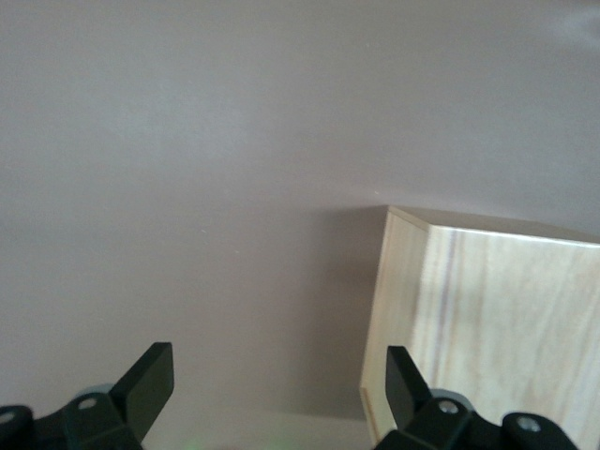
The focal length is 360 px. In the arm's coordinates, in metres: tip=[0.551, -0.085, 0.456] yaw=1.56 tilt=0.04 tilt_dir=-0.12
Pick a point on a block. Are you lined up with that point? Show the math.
Block: at (490, 299)
Spot straight below the gripper: (298, 230)
Error right in the picture ≈ 0.226 m
Error up in the picture ≈ -0.058 m
Picture right, in the arm's axes = (cos(yaw), sin(yaw)) = (cos(1.56), sin(1.56)) = (0.011, 1.000)
Picture up, in the arm's axes = (-sin(yaw), cos(yaw)) = (-1.000, 0.011)
Move = error right × picture right + error up × picture up = 0.226 × (0.011, 1.000) + (-0.058) × (-1.000, 0.011) = (0.060, 0.225) m
Target = tip + move = (0.551, -0.085) + (0.060, 0.225) = (0.611, 0.140) m
Distance to move = √(0.060² + 0.225²) = 0.233 m
Lined up (within 0.02 m)? 0.233 ≥ 0.02, so no
